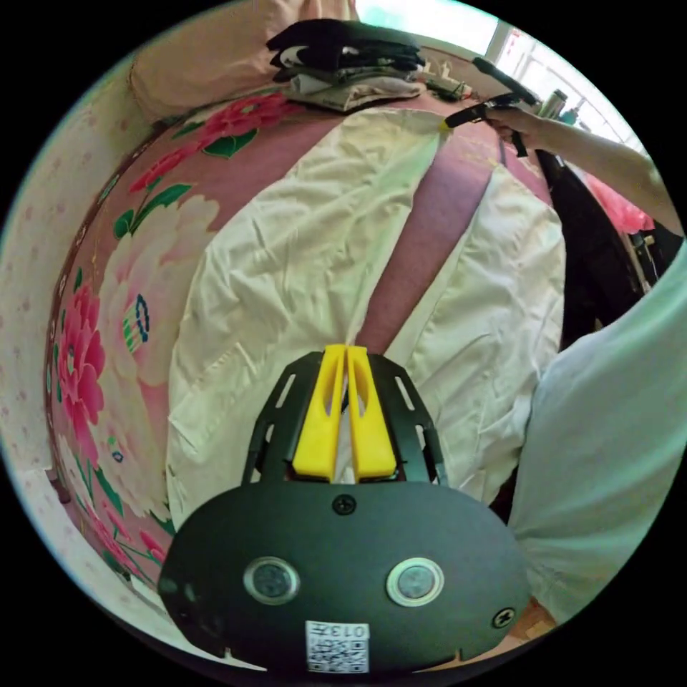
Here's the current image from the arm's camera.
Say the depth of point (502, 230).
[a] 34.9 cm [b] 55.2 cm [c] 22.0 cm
[c] 22.0 cm
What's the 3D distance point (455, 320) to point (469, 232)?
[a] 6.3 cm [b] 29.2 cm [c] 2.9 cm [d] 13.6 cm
[d] 13.6 cm
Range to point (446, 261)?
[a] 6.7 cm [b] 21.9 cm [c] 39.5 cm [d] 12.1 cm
[b] 21.9 cm
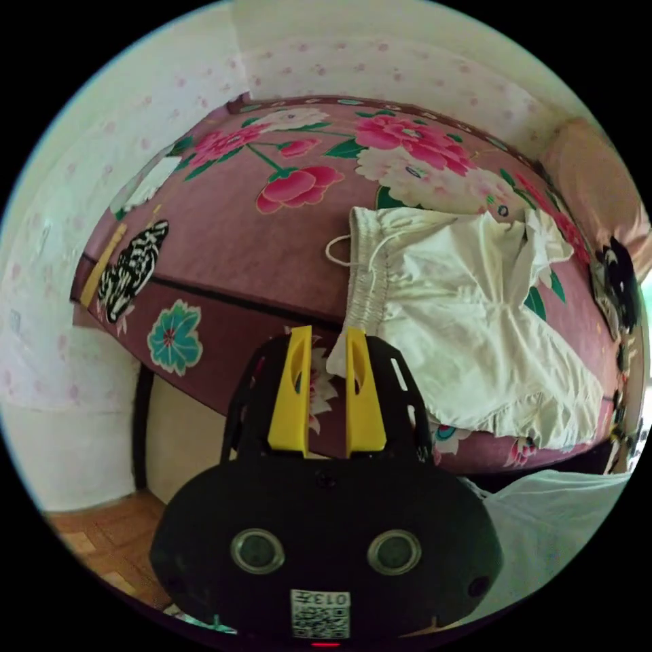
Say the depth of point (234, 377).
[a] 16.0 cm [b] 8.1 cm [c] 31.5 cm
[c] 31.5 cm
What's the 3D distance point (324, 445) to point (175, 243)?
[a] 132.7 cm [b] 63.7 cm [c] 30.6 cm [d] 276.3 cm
[b] 63.7 cm
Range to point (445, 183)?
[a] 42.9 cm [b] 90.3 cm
[a] 42.9 cm
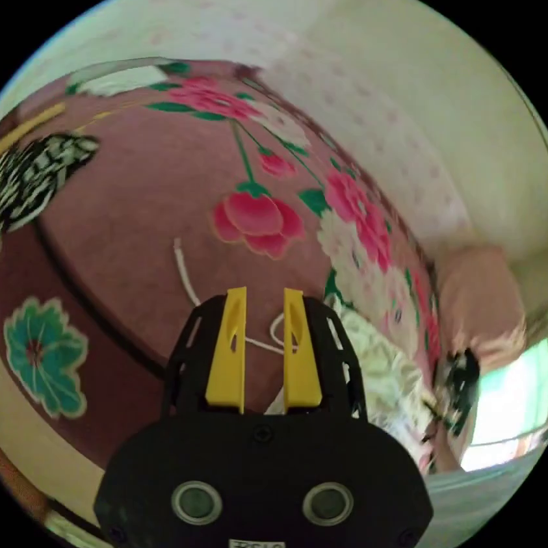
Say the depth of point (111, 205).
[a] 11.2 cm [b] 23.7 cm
[b] 23.7 cm
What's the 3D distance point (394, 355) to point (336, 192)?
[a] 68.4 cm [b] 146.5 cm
[a] 68.4 cm
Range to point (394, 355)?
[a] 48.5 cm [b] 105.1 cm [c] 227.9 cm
[a] 48.5 cm
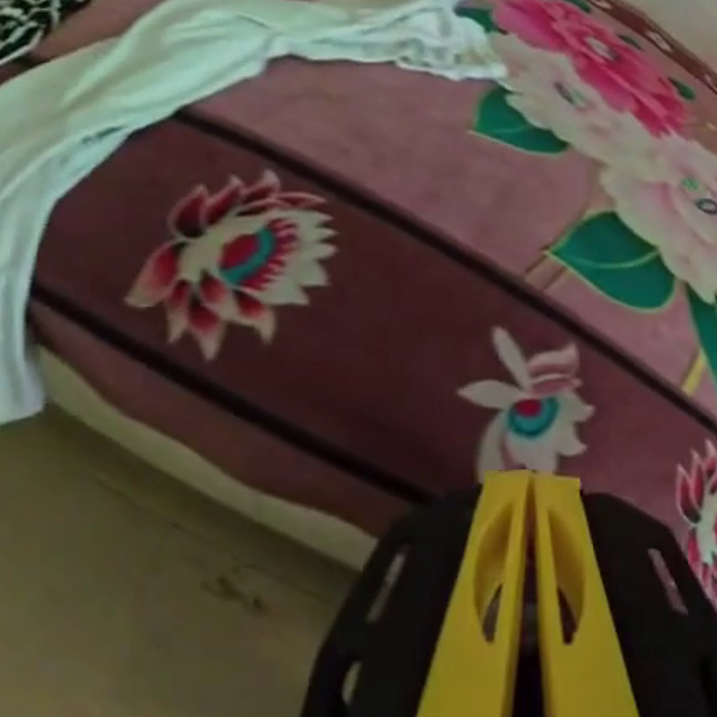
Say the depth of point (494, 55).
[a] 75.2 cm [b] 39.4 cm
[a] 75.2 cm
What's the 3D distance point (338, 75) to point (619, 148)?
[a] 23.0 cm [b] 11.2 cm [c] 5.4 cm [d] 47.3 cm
[d] 47.3 cm
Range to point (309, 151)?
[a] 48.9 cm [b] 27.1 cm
[a] 48.9 cm
